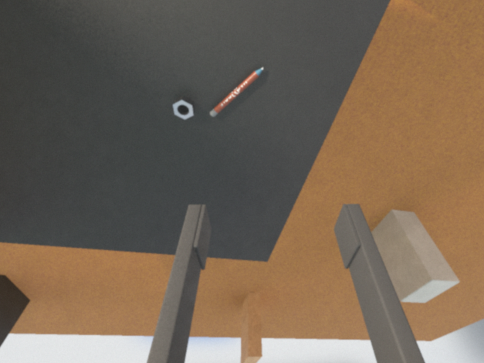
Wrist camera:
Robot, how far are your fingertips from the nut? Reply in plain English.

Close to 13.5 in.

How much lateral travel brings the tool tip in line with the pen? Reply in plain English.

Something like 1.7 in left.

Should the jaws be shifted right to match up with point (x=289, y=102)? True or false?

True.

